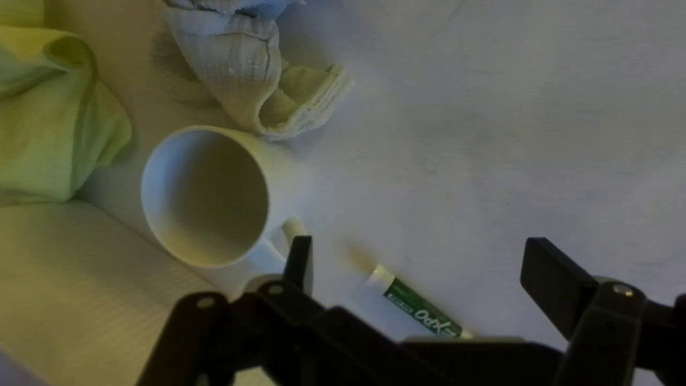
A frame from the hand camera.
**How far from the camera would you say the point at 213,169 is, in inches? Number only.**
10.3

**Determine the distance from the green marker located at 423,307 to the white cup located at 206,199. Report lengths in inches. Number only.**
7.0

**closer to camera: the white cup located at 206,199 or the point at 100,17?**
white cup located at 206,199

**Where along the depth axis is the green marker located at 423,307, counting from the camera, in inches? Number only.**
11.8

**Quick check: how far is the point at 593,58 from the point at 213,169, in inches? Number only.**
10.5

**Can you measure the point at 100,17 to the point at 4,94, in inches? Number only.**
3.8

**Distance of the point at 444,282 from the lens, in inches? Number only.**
12.1

